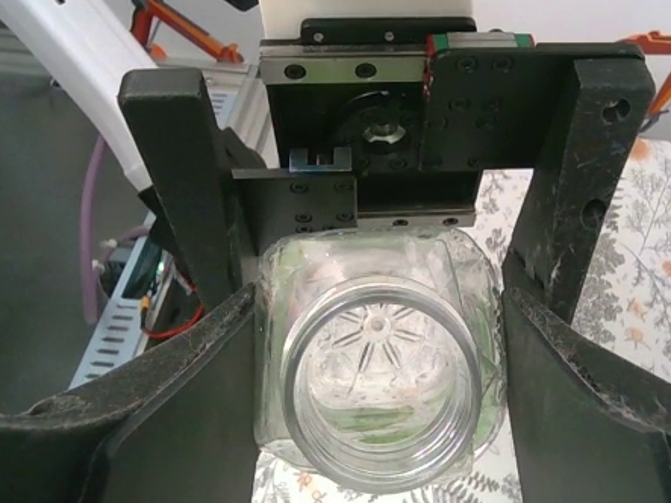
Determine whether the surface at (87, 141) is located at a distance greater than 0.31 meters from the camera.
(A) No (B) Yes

B

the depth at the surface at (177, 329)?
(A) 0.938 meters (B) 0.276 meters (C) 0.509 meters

C

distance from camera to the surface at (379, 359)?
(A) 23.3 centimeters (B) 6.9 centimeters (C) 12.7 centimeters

C

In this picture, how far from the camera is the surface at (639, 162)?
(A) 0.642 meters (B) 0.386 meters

A

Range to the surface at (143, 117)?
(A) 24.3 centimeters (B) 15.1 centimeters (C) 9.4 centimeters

B

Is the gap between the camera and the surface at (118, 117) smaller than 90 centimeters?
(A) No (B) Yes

B

